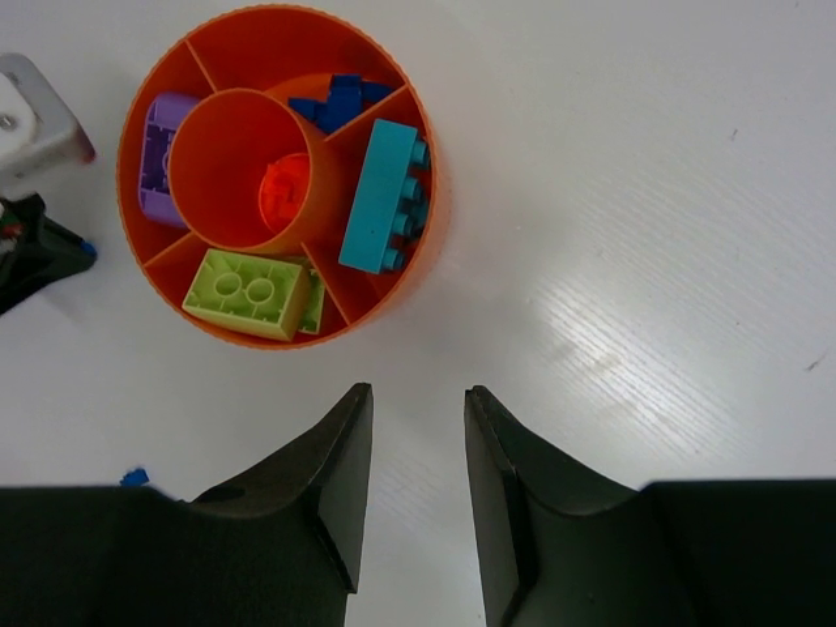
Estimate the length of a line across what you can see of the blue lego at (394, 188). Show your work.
True size: about 6.3 cm
Endpoints: (373, 272), (411, 126)
Size in the image = sqrt((411 - 373)^2 + (272 - 126)^2) = 151 px
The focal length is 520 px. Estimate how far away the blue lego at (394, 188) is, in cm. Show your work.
Distance from the camera = focal length * true size / size in the image = 520 * 6.3 / 151 = 21.7 cm
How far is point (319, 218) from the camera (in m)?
0.21
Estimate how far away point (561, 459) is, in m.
0.09
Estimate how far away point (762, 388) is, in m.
0.28
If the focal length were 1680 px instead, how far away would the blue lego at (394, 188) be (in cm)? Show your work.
Distance from the camera = focal length * true size / size in the image = 1680 * 6.3 / 151 = 70.1 cm
